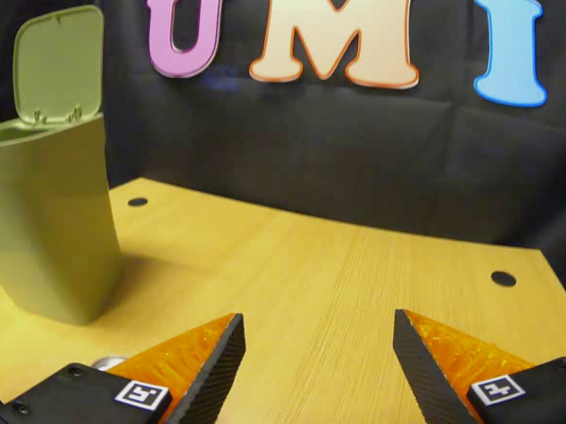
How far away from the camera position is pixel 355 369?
1.107 ft

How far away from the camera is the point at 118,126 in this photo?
835mm

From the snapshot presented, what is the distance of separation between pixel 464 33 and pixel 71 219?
78.1 centimetres

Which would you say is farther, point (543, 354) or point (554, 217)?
point (554, 217)

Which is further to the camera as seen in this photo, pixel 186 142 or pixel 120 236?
pixel 186 142

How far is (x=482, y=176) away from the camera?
0.56 m

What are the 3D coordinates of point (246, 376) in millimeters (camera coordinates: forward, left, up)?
(326, 50, -230)

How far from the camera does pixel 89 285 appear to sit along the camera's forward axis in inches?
14.79

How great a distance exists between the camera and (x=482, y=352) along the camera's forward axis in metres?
0.09

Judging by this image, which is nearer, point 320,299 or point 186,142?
point 320,299

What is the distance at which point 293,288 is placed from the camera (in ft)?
1.62

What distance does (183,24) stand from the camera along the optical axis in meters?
0.63

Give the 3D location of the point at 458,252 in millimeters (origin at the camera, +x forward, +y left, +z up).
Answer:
(595, -381, -112)

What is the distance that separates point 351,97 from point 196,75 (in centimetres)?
39.3

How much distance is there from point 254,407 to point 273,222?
1.571ft

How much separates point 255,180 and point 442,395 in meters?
0.71

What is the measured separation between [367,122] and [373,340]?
47.9 centimetres

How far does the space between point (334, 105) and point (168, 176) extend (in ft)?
1.71

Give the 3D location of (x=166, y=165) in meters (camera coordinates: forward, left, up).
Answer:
(0.833, 0.340, 0.142)

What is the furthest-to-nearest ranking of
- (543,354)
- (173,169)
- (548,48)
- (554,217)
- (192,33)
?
(173,169) → (192,33) → (554,217) → (548,48) → (543,354)

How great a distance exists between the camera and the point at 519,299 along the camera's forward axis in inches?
16.72

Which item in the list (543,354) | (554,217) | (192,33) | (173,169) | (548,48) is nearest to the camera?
(543,354)

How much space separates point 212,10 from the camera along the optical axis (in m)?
0.58
